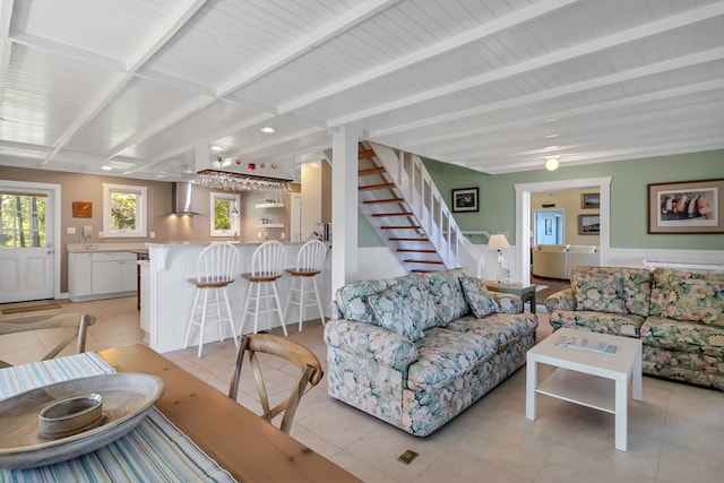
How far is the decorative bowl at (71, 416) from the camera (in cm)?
84.4
